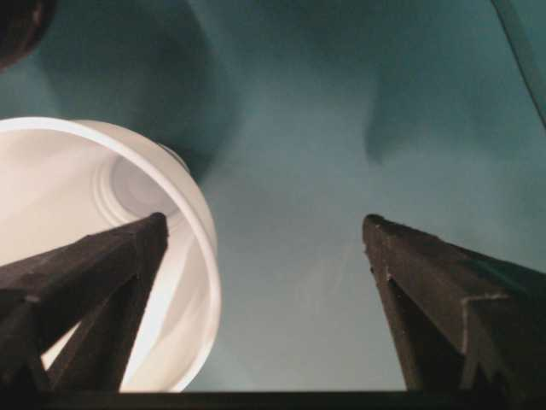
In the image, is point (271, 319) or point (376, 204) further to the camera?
point (271, 319)

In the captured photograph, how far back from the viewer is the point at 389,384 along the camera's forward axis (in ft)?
0.72

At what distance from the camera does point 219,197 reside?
0.633 ft

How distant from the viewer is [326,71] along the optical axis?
0.17m

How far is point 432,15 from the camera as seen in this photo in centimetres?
16.6

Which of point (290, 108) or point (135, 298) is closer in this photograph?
point (135, 298)

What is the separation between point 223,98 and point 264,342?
3.85 inches

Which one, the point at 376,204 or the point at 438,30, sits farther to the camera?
the point at 376,204

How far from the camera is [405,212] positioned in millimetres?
191

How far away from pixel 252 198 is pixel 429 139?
65 mm

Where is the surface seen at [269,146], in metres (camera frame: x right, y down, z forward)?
(-0.005, -0.029, 0.185)

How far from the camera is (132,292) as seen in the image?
0.11 m

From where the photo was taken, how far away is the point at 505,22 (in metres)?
0.17

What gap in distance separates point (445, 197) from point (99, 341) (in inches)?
5.21

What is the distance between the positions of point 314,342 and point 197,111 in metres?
0.10

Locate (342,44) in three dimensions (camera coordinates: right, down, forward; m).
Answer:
(0.019, -0.060, 0.171)

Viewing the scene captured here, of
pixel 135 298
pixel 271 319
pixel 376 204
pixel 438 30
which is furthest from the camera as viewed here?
pixel 271 319

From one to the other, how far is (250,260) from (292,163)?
0.133ft

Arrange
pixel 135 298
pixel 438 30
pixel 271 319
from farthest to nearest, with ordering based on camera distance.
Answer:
pixel 271 319 > pixel 438 30 > pixel 135 298

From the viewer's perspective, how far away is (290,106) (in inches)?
7.06

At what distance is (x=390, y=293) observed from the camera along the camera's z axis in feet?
0.36

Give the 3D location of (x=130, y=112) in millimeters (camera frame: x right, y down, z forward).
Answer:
(-52, -40, 183)

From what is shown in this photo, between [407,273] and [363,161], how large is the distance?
0.10 metres
